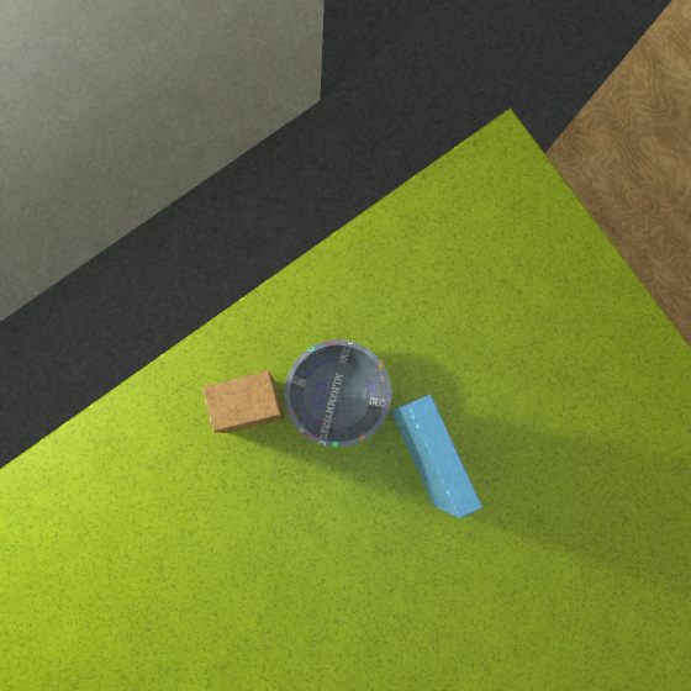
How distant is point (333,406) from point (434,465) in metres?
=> 0.163 m
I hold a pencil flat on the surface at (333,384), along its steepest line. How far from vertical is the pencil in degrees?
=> 90 degrees
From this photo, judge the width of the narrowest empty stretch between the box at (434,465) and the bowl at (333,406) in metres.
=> 0.004 m
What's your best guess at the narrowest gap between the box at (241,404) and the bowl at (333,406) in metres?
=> 0.005 m
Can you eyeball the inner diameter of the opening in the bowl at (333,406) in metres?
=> 0.083 m
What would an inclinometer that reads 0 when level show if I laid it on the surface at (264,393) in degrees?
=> 0 degrees
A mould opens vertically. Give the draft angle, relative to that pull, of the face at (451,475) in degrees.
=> 90 degrees
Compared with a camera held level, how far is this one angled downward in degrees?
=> 84 degrees
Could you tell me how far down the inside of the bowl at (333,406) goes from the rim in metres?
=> 0.036 m
